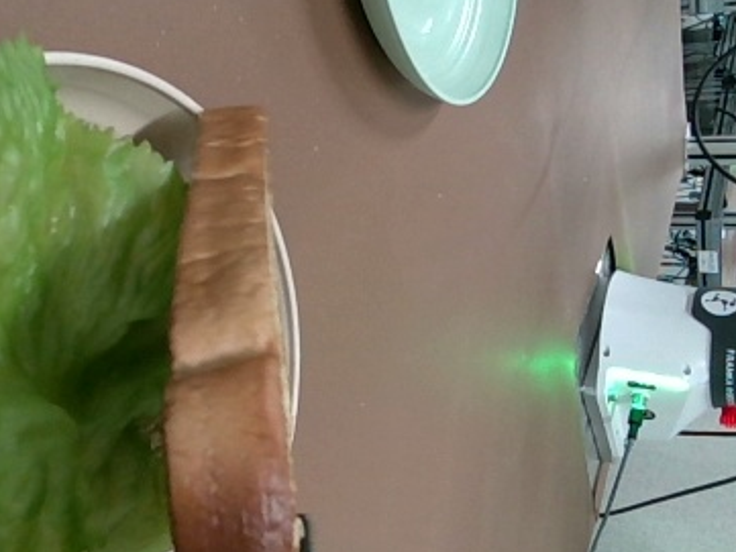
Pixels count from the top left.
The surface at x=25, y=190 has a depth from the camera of 17.3 cm.
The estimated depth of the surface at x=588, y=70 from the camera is 79.6 cm.
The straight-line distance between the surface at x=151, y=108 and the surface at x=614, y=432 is 76.5 cm.
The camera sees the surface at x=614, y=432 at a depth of 89.4 cm.
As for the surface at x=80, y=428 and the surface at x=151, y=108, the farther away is the surface at x=151, y=108.
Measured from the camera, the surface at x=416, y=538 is 48.5 cm away.
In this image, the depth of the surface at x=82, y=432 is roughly 17.4 cm.
